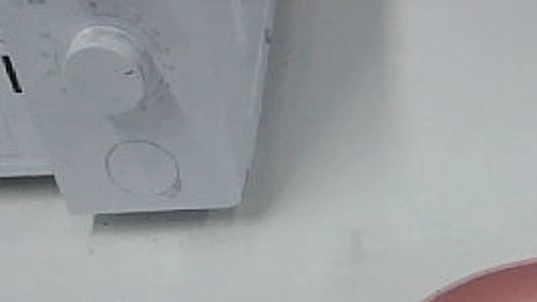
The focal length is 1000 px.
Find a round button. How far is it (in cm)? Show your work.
Pixel: (109, 71)
Edge pixels: (81, 96), (135, 42)
Size in pixels = sqrt((135 - 81)^2 + (96 - 42)^2) = 76 px
True size ≈ 3.5 cm
Depth = focal length * true size / size in pixels = 1000 * 3.5 / 76 = 46.1 cm
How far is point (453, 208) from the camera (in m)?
0.527
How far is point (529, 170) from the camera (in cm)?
54.4
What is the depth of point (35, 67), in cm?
45.4
